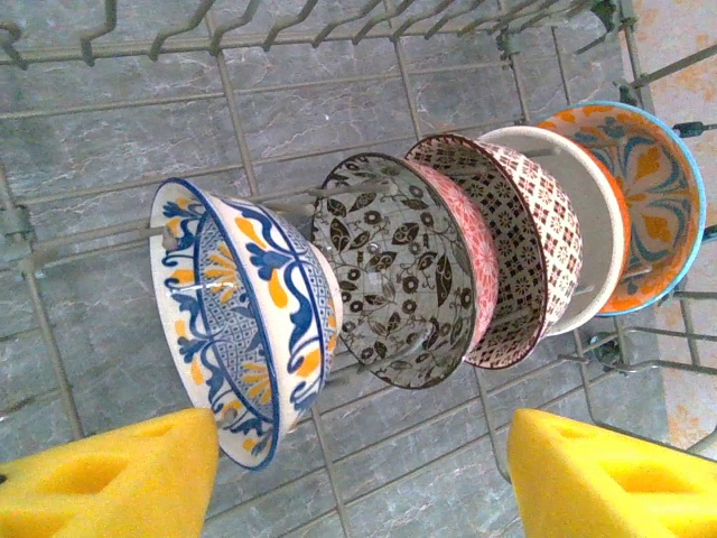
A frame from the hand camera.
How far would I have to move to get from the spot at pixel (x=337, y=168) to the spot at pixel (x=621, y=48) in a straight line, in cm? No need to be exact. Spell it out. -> Thirty-five centimetres
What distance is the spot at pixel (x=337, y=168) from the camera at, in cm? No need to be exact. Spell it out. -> Twenty-two centimetres
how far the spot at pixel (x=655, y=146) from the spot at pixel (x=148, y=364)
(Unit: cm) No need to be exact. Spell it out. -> Thirty centimetres
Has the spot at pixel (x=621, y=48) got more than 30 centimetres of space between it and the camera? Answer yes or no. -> Yes
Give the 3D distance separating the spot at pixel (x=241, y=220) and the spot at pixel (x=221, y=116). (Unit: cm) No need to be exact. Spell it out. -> Fourteen centimetres
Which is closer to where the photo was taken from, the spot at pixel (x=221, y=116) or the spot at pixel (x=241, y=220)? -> The spot at pixel (x=241, y=220)
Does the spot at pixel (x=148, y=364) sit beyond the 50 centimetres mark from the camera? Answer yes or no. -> No
